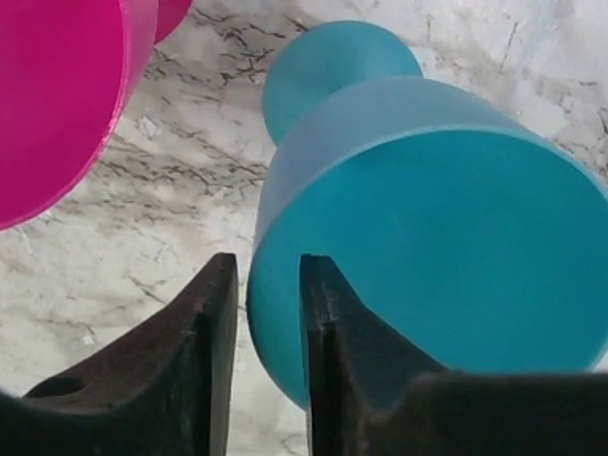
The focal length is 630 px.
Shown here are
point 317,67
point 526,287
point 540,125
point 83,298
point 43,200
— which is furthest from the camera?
point 83,298

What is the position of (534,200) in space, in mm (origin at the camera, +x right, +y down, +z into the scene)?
(59, -7, 160)

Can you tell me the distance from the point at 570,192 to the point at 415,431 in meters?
0.12

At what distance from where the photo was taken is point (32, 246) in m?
0.30

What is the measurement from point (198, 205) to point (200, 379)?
0.20 m

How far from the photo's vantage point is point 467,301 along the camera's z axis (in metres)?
0.18

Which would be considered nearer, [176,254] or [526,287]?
[526,287]

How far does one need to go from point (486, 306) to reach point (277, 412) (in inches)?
8.43

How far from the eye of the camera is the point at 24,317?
0.32m

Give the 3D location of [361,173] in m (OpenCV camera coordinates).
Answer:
(0.018, -0.018, 0.199)

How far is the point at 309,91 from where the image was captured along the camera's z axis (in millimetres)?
271

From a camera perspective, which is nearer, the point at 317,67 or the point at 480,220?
the point at 480,220

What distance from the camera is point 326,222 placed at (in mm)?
195

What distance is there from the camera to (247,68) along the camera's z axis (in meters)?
0.27

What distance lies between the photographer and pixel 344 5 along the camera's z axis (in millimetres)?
265

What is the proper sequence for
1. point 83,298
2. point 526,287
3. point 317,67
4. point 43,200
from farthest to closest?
1. point 83,298
2. point 317,67
3. point 526,287
4. point 43,200

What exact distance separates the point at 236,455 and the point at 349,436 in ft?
1.05

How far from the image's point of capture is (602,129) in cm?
29.9

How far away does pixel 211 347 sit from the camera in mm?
114

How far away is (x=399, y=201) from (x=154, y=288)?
0.17 meters

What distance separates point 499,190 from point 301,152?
6.1 cm

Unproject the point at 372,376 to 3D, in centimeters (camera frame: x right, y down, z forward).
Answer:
(0.8, 1.8, 7.8)
